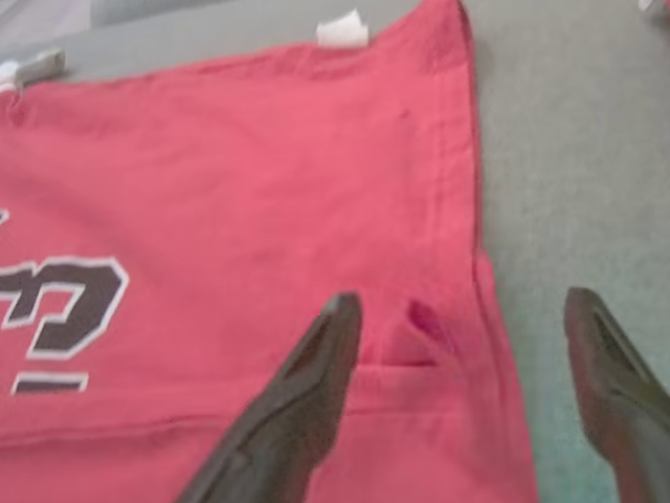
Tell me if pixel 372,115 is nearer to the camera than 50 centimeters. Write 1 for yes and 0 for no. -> 1
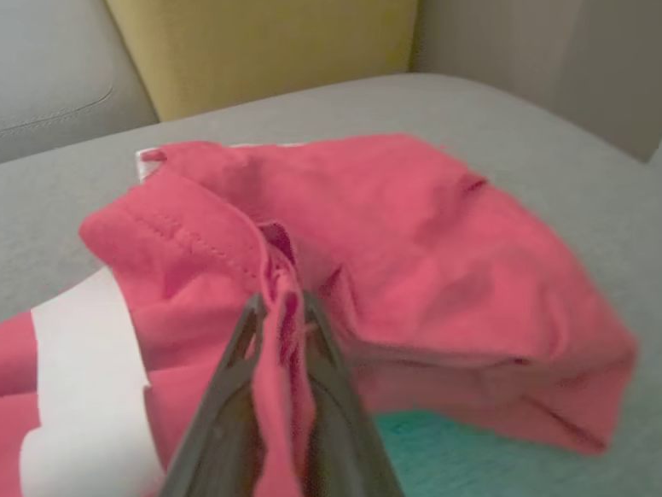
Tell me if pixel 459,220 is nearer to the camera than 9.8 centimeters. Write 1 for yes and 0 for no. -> 0
